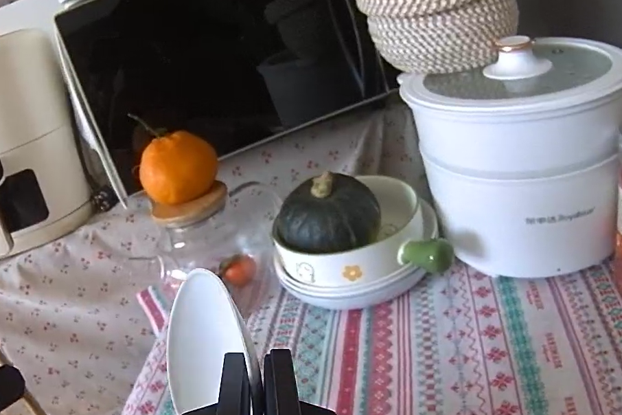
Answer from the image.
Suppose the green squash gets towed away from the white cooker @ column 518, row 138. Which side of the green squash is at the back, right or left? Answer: Right
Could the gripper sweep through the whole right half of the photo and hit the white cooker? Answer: Yes
